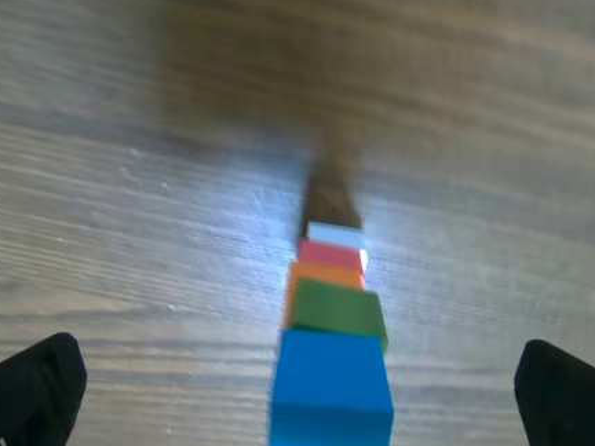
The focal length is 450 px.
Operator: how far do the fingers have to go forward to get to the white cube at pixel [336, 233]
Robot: 10.6 cm along the approach axis.
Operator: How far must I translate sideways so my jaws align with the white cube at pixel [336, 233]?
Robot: My estimate is 1.0 cm right.
